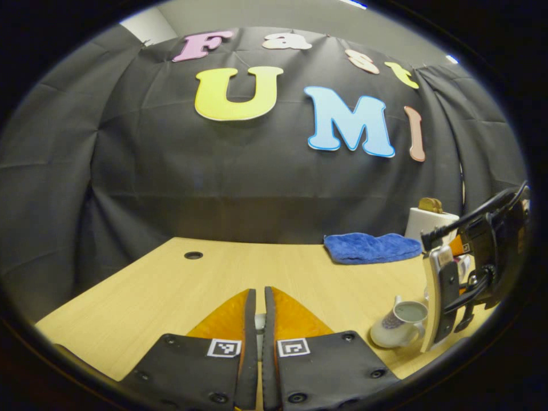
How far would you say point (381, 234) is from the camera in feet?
2.192

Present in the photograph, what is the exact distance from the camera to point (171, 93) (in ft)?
1.666

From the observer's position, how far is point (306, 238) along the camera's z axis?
66.9 centimetres

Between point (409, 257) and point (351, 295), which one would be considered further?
point (409, 257)

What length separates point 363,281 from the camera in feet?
1.258

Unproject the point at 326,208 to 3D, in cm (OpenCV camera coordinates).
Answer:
(19.1, 1.2, 64.5)

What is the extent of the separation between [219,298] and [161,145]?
1.951 feet

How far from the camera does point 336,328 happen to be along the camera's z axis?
22.1 cm

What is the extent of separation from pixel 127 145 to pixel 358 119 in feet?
3.025

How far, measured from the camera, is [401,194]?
64.7cm

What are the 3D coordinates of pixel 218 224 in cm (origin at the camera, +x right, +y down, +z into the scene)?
(-20.1, 7.6, 63.4)

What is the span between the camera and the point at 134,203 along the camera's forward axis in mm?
553

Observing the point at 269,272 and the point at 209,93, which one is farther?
the point at 209,93

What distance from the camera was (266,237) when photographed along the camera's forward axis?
65.8 centimetres

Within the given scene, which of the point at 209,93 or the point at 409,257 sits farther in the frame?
the point at 209,93

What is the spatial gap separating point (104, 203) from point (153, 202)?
245mm

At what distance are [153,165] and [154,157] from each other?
0.034m

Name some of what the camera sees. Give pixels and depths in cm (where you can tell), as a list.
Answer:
- white toaster (429,220)
- blue cloth (372,246): 56.0 cm
- wooden table (166,291): 28.5 cm
- teapot lid (258,324)
